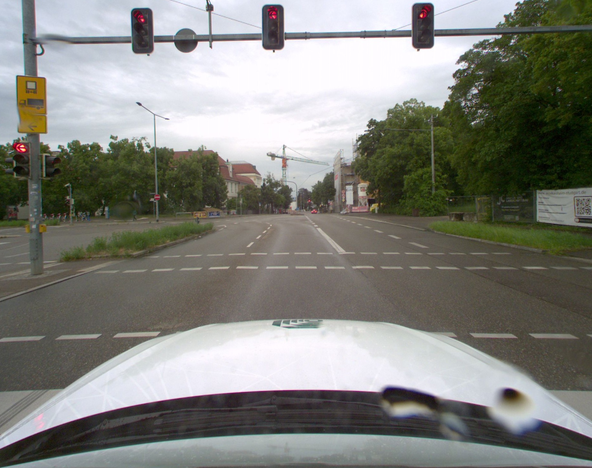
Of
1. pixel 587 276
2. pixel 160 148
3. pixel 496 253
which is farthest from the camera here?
pixel 160 148

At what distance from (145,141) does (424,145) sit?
43.6 m

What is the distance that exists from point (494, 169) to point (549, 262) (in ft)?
49.9

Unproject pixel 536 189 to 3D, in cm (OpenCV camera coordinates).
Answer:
(1306, -239, 1677)

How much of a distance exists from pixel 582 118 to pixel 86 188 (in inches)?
2620

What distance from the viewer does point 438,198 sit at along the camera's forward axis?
3280 centimetres

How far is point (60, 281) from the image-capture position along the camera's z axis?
7194mm

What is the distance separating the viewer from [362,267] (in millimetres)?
7412

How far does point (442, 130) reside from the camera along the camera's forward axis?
36595mm

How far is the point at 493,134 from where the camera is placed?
583 inches

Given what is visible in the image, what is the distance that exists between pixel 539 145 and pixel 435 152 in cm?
2102

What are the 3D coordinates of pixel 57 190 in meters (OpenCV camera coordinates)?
(-36.83, -6.71, 46.94)

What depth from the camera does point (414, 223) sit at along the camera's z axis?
79.7ft

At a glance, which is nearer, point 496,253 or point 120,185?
point 496,253

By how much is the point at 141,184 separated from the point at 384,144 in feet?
123

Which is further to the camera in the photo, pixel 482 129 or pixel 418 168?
pixel 418 168

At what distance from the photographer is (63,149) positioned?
5645 cm

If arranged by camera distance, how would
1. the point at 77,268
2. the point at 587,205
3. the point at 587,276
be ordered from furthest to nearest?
1. the point at 587,205
2. the point at 77,268
3. the point at 587,276

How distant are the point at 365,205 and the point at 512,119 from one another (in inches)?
2093

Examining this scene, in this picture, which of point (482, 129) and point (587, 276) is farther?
point (482, 129)

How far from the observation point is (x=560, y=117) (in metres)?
12.1

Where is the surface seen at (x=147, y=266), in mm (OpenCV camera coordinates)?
(-3884, 818, 8207)

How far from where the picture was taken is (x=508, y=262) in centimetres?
821
